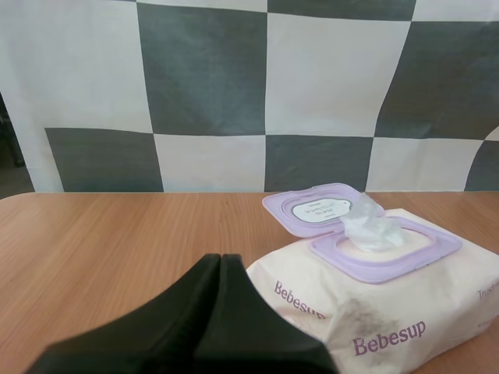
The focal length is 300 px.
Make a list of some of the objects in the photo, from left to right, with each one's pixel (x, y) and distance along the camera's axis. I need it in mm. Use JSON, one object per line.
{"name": "checkered cloth", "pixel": [99, 95], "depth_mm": 388}
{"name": "white wet wipes pack", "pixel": [396, 309], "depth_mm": 191}

